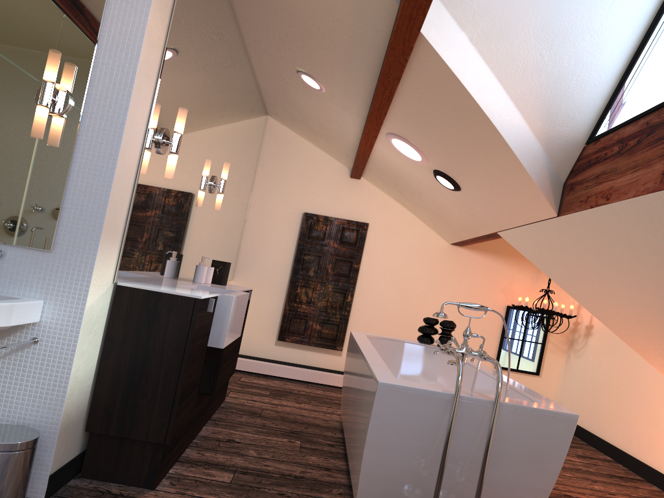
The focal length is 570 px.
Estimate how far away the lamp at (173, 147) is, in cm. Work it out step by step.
Endpoints: (180, 107), (165, 178)
Physical span ≈ 33.4 cm
Apparent span = √((180 - 165)² + (178 - 107)²) = 73 px
Depth = focal length × physical span / apparent span = 570 × 33.4 / 73 = 260.8 cm
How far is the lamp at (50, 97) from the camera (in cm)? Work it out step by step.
Endpoints: (59, 51), (33, 138)
Physical span ≈ 33.9 cm
Apparent span = √((59 - 33)² + (138 - 51)²) = 91 px
Depth = focal length × physical span / apparent span = 570 × 33.9 / 91 = 212.3 cm
